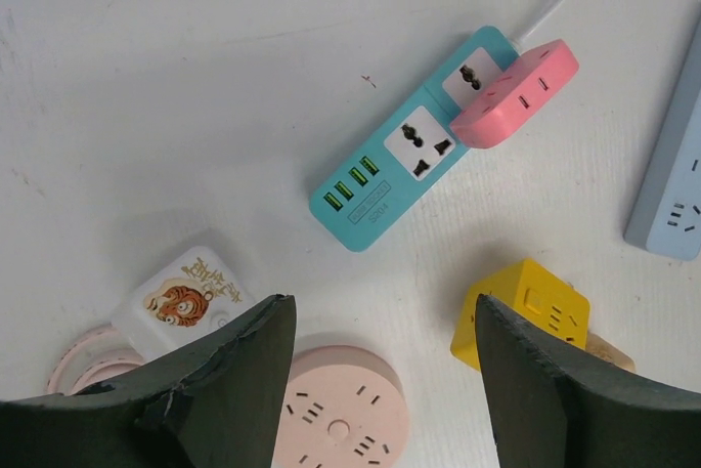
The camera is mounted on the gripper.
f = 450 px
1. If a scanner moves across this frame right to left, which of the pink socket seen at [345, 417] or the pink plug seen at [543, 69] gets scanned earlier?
The pink plug
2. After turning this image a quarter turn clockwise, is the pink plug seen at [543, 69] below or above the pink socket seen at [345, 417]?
Below
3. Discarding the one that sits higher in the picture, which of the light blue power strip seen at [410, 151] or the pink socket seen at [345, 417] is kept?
The pink socket
